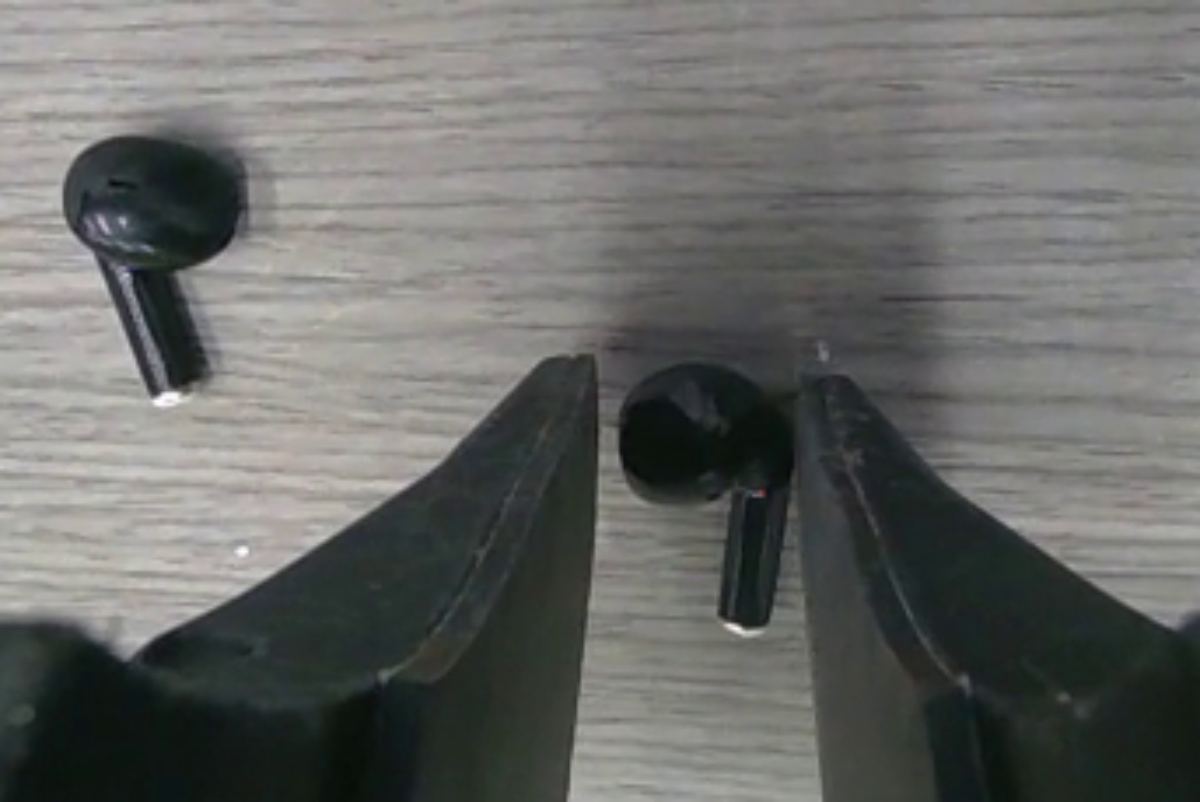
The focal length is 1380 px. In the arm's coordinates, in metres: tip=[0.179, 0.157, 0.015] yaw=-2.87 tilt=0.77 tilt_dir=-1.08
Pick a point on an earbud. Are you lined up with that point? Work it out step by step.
Earbud: at (155, 208)
Going straight down, the gripper lands at: (689, 409)
Error right in the picture ~ -0.059 m
Error up in the picture ~ 0.020 m
Picture right, in the arm's axes = (cos(yaw), sin(yaw)) = (cos(-2.87), sin(-2.87)) = (-0.963, -0.268)
Picture up, in the arm's axes = (-sin(yaw), cos(yaw)) = (0.268, -0.963)
Move = error right * picture right + error up * picture up = -0.059 * (-0.963, -0.268) + 0.020 * (0.268, -0.963) = (0.062, -0.003) m
Goal = tip + move = (0.179, 0.157) + (0.062, -0.003) = (0.241, 0.154) m
Distance to move = sqrt(0.062**2 + (-0.003)**2) = 0.062 m
Lined up (within 0.02 m)? 0.062 >= 0.02, so no
